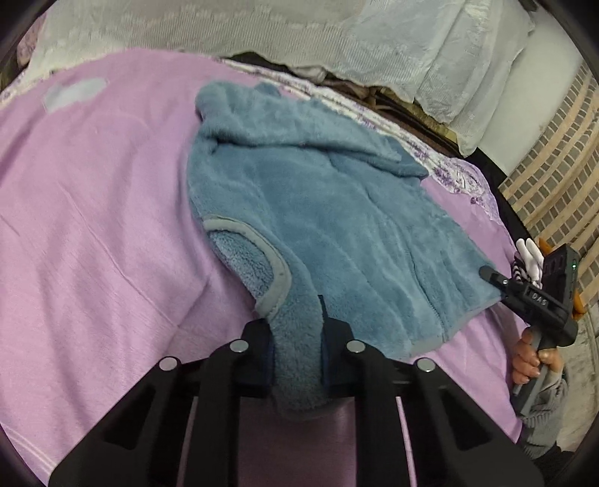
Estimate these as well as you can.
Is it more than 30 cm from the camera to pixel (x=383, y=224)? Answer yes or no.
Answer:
no
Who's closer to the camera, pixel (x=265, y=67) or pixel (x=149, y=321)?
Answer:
pixel (x=149, y=321)
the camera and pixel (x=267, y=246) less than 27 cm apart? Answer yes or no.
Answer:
yes
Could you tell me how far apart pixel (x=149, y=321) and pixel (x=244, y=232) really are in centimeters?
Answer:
6 cm
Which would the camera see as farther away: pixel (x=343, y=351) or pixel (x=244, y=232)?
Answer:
pixel (x=244, y=232)
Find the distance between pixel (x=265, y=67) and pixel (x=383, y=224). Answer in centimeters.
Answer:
69 cm
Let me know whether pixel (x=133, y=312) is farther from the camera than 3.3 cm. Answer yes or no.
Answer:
yes
